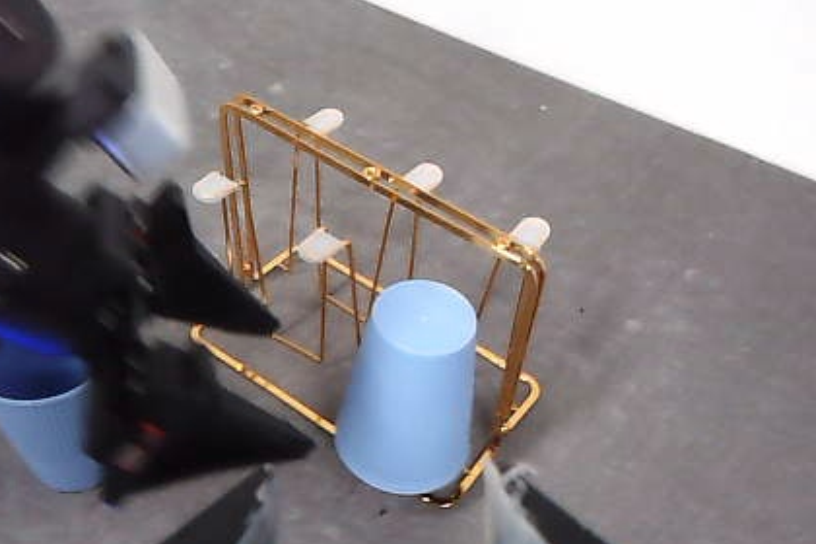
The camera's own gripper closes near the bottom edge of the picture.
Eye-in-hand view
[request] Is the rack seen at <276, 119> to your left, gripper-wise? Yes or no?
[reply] Yes
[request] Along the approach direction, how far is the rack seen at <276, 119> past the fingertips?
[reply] 0.42 m
